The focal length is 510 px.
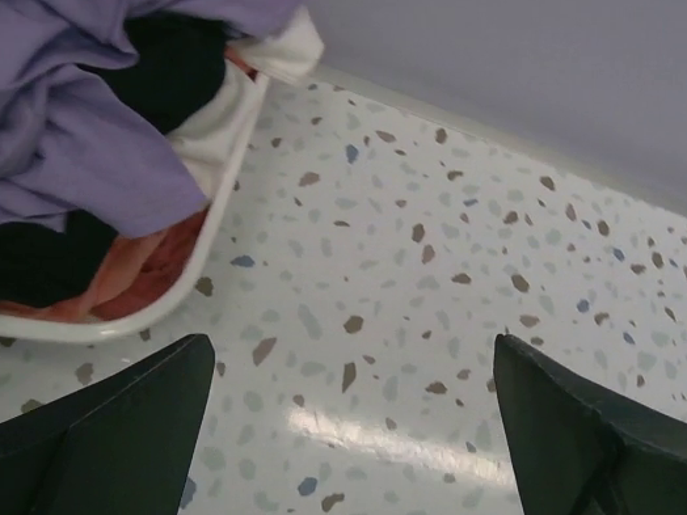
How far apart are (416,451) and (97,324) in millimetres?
260

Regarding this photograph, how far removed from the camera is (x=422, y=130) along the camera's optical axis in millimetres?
536

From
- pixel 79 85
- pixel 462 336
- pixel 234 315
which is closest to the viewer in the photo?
pixel 79 85

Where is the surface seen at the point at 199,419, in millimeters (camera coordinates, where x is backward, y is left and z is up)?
(-142, 39, -44)

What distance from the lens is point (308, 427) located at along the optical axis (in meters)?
0.41

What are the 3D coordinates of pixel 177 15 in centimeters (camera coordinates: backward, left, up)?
(-35.1, 11.1, 16.3)

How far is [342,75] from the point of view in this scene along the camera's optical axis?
543 mm

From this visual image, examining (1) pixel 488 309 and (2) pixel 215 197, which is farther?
(1) pixel 488 309

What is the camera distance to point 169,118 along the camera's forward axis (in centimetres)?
33.3

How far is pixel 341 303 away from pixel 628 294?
0.30 m

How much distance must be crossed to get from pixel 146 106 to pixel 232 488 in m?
0.28

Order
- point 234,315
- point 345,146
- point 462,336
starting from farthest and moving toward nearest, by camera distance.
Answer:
point 345,146 → point 462,336 → point 234,315

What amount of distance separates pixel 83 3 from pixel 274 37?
0.475ft

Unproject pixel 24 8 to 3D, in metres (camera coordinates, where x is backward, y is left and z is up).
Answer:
(-0.295, 0.176, 0.138)

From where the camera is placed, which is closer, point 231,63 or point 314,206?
point 231,63

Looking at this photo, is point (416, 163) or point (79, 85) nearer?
point (79, 85)

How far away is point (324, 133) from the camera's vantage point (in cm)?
51.2

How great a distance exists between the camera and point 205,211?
1.253 feet

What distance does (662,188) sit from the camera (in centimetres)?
56.9

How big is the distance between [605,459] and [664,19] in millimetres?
459

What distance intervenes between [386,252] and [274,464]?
206 mm

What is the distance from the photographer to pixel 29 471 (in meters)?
0.07

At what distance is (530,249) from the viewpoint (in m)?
0.51
